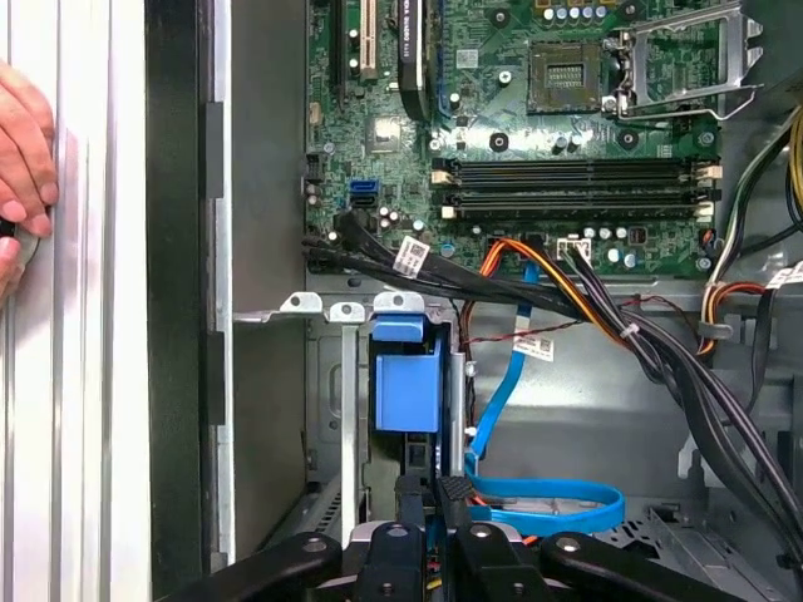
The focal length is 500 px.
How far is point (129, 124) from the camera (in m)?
0.357
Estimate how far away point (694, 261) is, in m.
0.292
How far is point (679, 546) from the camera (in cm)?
26.2
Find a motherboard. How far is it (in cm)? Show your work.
Pixel: (472, 122)
Endpoints: (308, 139), (718, 139)
Size in the image = 718 − 308 = 410 px
Real size ≈ 24.7 cm
Depth = focal length × real size / size in the image = 500 × 24.7 / 410 = 30.1 cm
